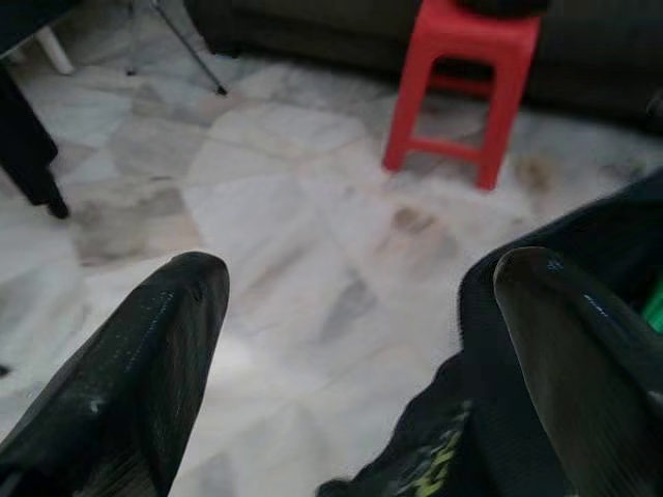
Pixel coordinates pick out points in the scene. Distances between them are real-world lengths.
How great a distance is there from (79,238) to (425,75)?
95.1 centimetres

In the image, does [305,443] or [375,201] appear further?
[375,201]

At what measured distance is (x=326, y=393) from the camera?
33.25 inches

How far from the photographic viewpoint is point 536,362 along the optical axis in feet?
0.272

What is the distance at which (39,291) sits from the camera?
972 millimetres

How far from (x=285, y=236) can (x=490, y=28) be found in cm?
66.3

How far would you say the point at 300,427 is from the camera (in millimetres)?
818

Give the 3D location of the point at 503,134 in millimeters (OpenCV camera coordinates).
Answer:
(427, -288, 1051)

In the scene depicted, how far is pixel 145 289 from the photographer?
7.3 centimetres

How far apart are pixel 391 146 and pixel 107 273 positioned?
78.9 centimetres

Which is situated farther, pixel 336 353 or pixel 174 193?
pixel 174 193

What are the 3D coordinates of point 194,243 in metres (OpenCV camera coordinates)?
(-0.350, -0.010, 1.037)

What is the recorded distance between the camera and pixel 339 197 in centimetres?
112.2

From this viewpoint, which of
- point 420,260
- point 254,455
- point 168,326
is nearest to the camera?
point 168,326

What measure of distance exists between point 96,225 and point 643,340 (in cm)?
121.5

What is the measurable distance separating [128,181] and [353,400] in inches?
33.57

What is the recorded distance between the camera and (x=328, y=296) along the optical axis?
0.954 meters

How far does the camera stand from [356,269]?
3.250ft

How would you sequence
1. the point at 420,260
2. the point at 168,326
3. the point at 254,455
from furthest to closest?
the point at 420,260
the point at 254,455
the point at 168,326

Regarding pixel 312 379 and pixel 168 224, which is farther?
pixel 168 224

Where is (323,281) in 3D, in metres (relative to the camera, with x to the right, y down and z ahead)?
(-0.026, 0.077, 0.976)

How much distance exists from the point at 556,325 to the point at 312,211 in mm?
1028

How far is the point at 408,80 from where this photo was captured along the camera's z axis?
1014mm
